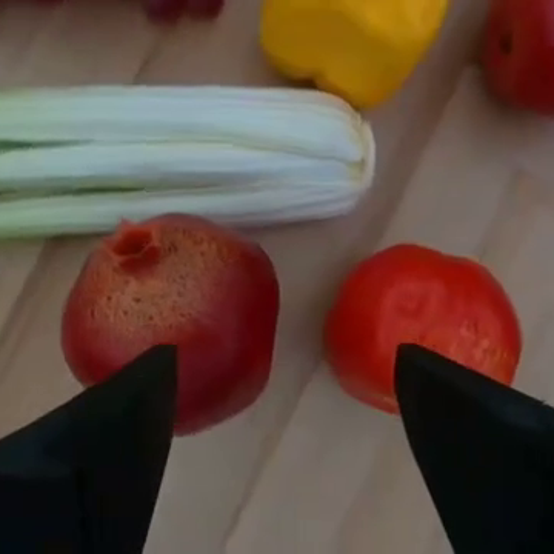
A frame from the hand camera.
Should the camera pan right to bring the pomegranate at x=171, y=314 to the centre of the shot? no
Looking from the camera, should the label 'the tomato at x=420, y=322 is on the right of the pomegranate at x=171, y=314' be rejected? no
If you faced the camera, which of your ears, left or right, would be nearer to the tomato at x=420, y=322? left
